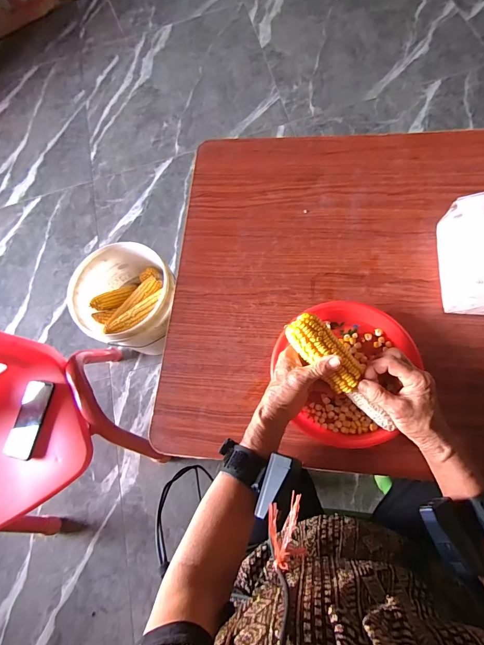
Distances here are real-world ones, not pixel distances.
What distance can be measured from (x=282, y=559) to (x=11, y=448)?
61.3 cm

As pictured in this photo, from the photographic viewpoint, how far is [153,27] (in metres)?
1.591

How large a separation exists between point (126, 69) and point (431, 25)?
1.344 m

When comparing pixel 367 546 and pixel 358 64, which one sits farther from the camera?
pixel 358 64

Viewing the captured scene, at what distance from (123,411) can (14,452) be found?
31.0cm

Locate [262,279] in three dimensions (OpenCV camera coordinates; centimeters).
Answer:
(3.6, -7.1, 54.9)

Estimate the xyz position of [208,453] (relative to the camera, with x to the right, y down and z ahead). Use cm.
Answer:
(-4.7, 18.7, 46.0)

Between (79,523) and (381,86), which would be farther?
(381,86)

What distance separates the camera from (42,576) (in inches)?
31.41

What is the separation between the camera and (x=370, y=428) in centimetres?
43.4

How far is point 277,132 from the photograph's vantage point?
4.231 ft

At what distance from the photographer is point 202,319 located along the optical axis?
536 millimetres

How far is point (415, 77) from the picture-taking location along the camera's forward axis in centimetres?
131.3

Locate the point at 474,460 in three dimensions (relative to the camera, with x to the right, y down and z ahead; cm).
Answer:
(30.3, 17.9, 41.0)

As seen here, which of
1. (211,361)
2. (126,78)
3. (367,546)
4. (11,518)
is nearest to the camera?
(367,546)

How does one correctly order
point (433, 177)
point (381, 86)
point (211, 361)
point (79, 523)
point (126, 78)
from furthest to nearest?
point (126, 78), point (381, 86), point (79, 523), point (433, 177), point (211, 361)

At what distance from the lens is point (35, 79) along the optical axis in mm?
1515

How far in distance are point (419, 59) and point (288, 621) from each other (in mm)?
1837

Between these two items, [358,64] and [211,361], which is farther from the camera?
[358,64]

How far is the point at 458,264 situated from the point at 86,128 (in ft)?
5.040

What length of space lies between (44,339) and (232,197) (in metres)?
0.790

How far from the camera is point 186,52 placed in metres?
1.507

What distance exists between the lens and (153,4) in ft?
5.488
